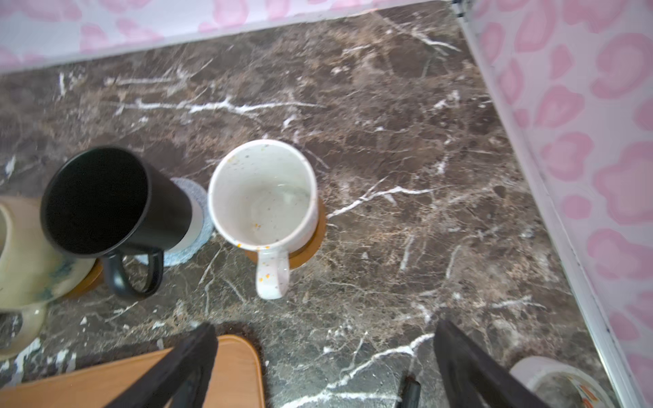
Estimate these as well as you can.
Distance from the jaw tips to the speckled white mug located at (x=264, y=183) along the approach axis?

Estimated 17.9 cm.

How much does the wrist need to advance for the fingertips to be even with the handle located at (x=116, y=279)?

8.0 cm in the pointing direction.

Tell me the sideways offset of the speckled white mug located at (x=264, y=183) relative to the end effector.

Roughly 6.5 cm left.

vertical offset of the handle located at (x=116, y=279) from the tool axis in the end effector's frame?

The gripper should go 4.6 cm down.

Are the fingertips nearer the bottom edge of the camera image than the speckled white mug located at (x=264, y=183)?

Yes.

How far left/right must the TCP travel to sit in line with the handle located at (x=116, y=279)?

I'd say 16.6 cm left.

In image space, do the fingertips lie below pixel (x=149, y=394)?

No.

